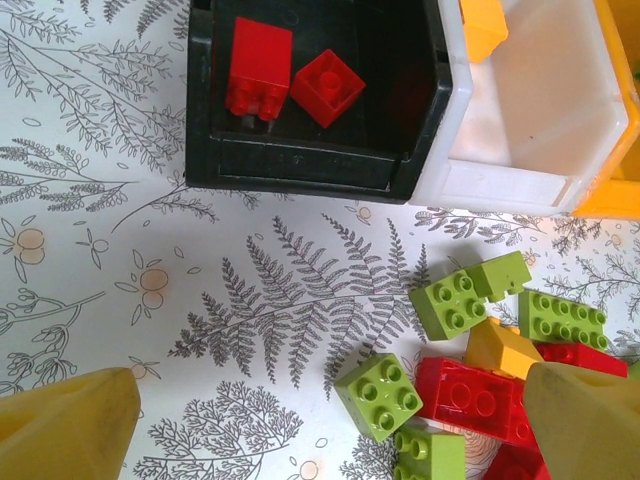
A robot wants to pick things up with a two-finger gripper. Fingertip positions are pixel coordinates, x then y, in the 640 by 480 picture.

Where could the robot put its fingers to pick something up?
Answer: [[422, 347], [496, 249]]

